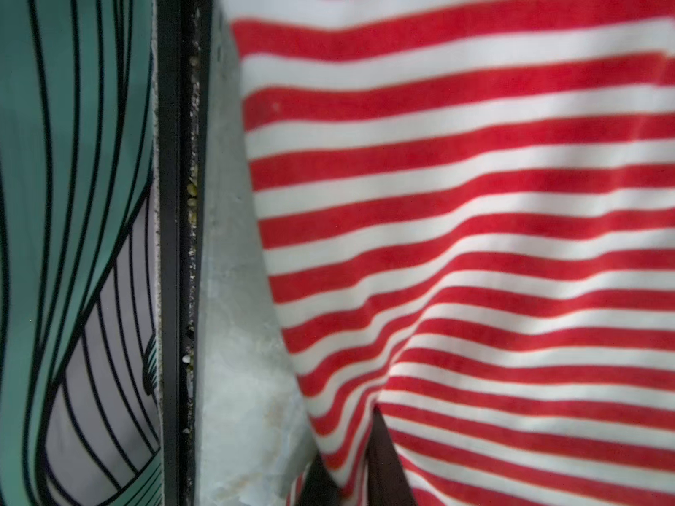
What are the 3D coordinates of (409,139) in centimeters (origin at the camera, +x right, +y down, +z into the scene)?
(1.7, -2.5, 6.6)

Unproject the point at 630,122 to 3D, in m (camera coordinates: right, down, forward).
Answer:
(0.064, -0.027, 0.060)

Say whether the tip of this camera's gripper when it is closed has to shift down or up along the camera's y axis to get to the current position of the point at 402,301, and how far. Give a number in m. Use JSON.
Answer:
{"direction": "up", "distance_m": 0.039}

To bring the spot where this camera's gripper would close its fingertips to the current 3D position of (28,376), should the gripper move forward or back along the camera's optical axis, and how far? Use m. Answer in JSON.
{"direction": "forward", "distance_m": 0.018}

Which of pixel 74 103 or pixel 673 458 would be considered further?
pixel 74 103

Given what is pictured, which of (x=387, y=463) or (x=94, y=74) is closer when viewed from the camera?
(x=387, y=463)

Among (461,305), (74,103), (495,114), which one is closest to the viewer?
(495,114)

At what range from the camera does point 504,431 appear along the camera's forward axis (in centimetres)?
9.6

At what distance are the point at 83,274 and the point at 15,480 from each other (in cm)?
7.5

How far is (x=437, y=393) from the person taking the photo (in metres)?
0.094

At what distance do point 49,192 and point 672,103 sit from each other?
180 mm

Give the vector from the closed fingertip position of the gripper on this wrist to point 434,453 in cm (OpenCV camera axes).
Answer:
(3.2, 1.6, 0.9)

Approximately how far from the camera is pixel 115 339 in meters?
0.140

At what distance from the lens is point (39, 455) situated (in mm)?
118

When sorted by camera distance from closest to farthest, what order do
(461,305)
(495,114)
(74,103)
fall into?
(495,114), (461,305), (74,103)

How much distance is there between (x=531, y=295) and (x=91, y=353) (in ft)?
0.571

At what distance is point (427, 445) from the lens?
10.1 centimetres

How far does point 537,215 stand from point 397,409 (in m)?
0.073

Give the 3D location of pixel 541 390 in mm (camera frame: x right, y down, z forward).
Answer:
(67, 42, 89)

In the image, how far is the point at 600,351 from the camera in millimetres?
81

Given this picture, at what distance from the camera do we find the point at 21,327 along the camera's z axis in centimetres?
10.6

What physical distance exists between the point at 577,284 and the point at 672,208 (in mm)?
26

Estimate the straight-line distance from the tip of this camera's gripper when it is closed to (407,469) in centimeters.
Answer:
3.6

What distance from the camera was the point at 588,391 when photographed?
0.086 metres

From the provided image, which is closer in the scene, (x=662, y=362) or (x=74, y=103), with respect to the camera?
(x=662, y=362)

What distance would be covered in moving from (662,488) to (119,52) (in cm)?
24.1

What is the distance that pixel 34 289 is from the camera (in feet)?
0.352
